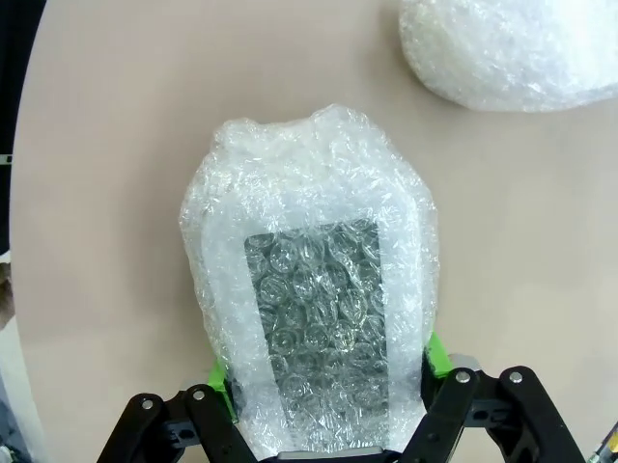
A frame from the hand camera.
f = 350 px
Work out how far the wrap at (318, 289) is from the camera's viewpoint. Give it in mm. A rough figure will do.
~103 millimetres.

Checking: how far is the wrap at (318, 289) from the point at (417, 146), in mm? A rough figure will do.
~88 millimetres.

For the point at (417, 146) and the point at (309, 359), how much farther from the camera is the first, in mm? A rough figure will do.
~42 millimetres.

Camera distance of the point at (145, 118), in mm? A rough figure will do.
~142 millimetres.

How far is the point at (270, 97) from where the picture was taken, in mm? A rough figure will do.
~143 millimetres.

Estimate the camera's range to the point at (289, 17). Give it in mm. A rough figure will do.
~132 millimetres.

